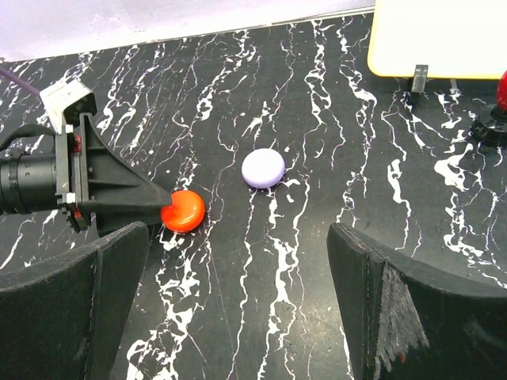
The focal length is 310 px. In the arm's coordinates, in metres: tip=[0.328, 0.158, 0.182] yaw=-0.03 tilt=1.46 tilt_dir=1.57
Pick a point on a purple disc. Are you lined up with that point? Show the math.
Purple disc: at (263, 168)
Going straight down, the gripper lands at: (291, 305)
Gap right in the image ≈ -0.016 m
Gap up in the image ≈ 0.142 m
Image right, in the arm's axes = (cos(yaw), sin(yaw)) = (cos(-0.03), sin(-0.03)) = (1.000, -0.030)
Image up, in the arm's axes = (-sin(yaw), cos(yaw)) = (0.030, 1.000)
Move = gap right · image right + gap up · image up = -0.016 · (1.000, -0.030) + 0.142 · (0.030, 1.000) = (-0.012, 0.142) m
Goal = tip + move = (0.328, 0.158) + (-0.012, 0.142) = (0.316, 0.300) m
Length of the move = √((-0.012)² + 0.142²) = 0.143 m
Lined up (within 0.02 m)? 0.143 ≥ 0.02, so no
